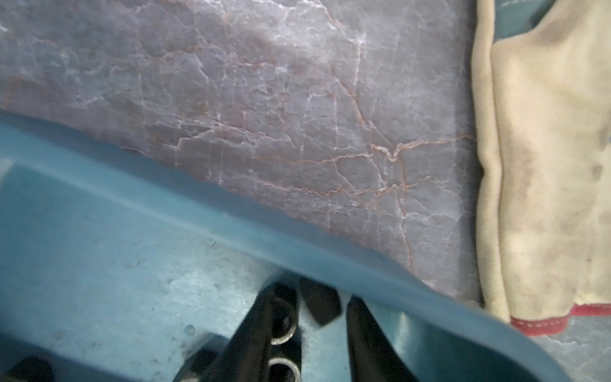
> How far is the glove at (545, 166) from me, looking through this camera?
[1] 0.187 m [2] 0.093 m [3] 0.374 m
2
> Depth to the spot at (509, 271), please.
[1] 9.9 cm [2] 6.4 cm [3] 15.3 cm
1
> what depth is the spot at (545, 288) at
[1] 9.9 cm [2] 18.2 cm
1
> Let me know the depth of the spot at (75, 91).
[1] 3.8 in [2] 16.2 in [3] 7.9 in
1
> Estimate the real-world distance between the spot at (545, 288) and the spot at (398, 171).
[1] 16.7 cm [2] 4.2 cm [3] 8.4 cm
3
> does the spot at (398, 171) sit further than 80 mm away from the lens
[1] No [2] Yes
2
